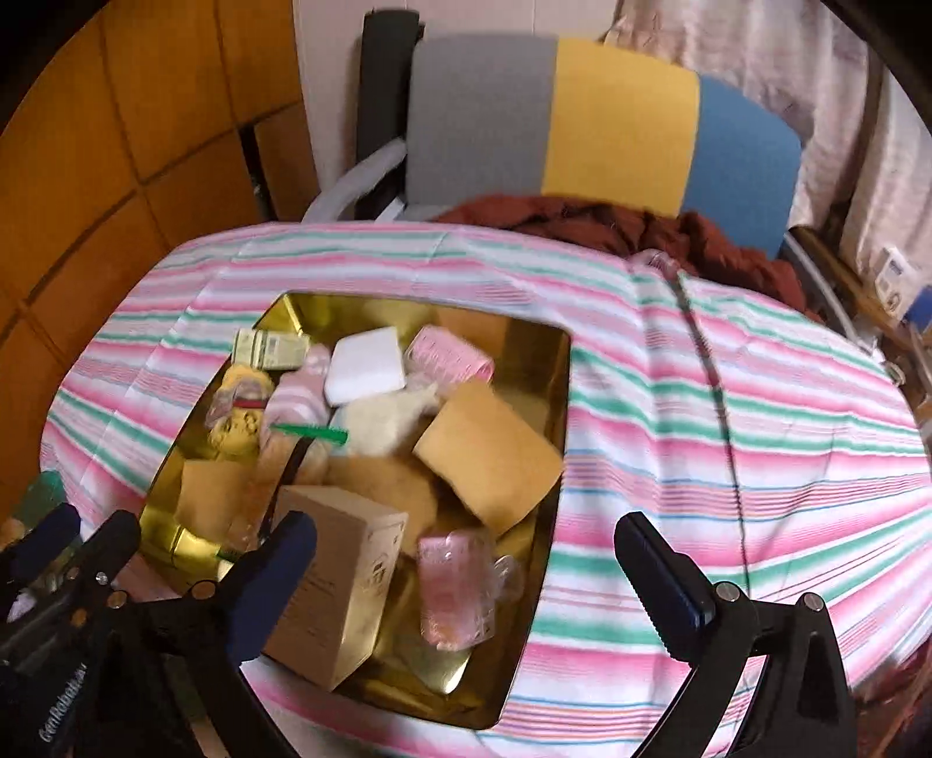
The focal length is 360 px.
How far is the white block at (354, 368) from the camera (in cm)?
26.9
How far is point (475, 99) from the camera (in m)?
0.64
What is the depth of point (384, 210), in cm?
93.1
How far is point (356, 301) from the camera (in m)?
0.30
